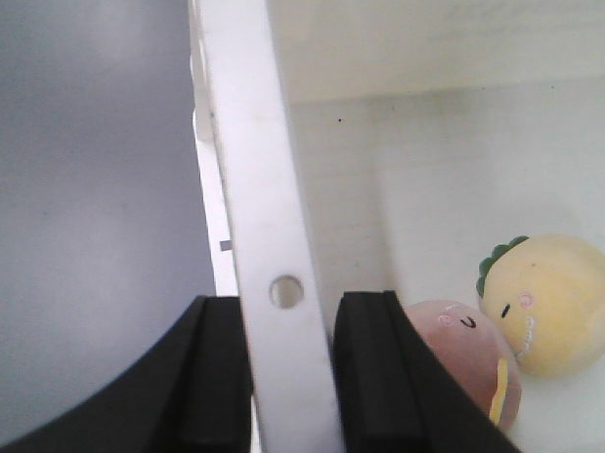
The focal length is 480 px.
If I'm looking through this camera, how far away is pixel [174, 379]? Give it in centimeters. I'd estimate 8 centimeters.
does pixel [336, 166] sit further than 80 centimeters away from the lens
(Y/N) N
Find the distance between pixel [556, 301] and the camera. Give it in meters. About 0.27 meters.
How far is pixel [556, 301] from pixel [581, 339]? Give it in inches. About 1 inch, straight-line.
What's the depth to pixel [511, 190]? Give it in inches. 14 inches from the camera.
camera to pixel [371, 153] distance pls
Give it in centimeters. The depth is 36 centimeters.
